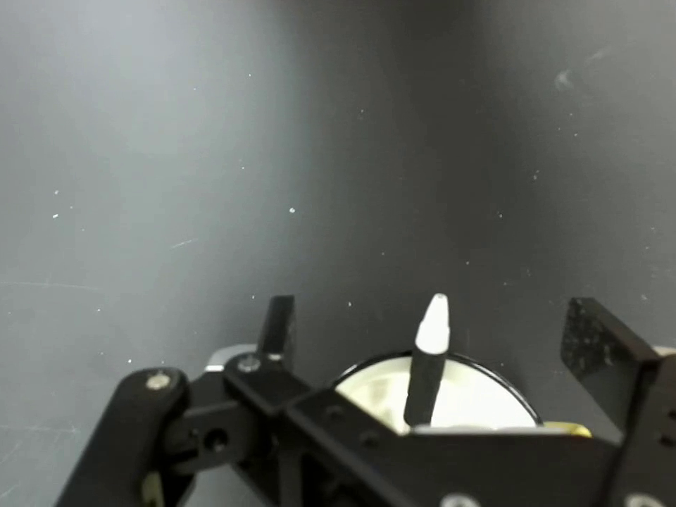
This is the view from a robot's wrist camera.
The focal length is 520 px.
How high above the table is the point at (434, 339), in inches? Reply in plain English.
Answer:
It's 4.1 in up.
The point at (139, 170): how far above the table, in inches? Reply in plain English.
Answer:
Its height is 0.0 in.
